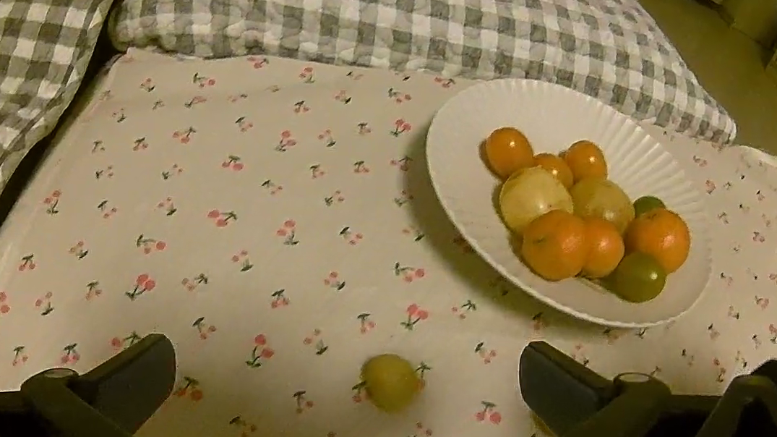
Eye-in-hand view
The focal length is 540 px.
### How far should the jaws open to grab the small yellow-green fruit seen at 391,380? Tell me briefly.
Around 1.2 inches, I'd say.

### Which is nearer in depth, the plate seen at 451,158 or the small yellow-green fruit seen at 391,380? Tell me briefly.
The small yellow-green fruit, it seems.

